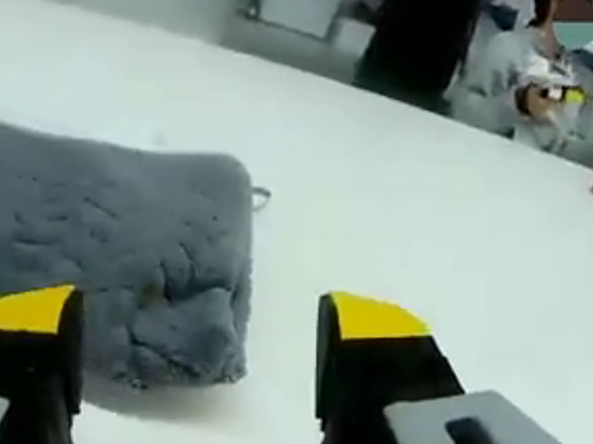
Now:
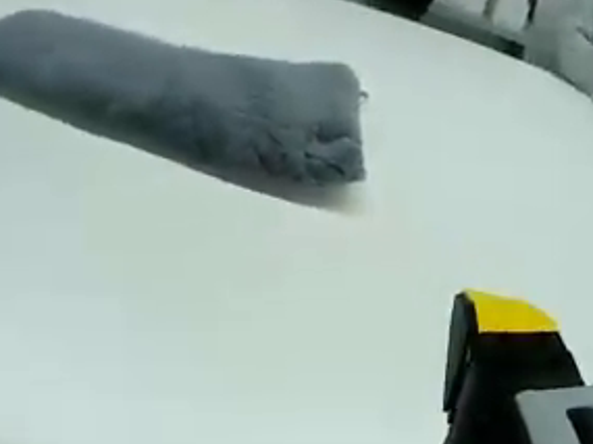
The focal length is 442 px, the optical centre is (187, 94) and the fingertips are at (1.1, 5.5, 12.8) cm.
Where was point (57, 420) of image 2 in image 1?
out of view
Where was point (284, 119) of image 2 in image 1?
[106, 256]
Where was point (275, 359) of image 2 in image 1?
out of view
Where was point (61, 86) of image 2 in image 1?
out of view
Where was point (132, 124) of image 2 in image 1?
out of view
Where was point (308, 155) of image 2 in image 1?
[136, 339]
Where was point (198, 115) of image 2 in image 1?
out of view
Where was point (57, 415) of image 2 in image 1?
out of view
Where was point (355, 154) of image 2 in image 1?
[220, 339]
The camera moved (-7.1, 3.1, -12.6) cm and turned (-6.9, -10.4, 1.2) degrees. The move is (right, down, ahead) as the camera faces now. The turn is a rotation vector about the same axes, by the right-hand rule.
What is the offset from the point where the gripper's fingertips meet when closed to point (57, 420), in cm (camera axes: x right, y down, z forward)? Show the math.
Same point in image 1: out of view, so can't triangulate
Estimated depth ≈ 13.4 cm
Right of the camera ≈ -5.1 cm
Down from the camera ≈ 12.9 cm
Offset = (right, down, depth) - fingertips = (-5.1, 12.9, 13.4) - (1.1, 5.5, 12.8) = (-6.2, 7.4, 0.6) cm
Between the fingers? no
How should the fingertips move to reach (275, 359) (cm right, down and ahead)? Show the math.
Same point in image 1: out of view, so can't triangulate
Estimated depth ≈ 17.8 cm
Right of the camera ≈ 4.2 cm
Down from the camera ≈ 12.5 cm
Offset = (right, down, depth) - fingertips = (4.2, 12.5, 17.8) - (1.1, 5.5, 12.8) = (3.1, 7.0, 5.0) cm
Between the fingers? no
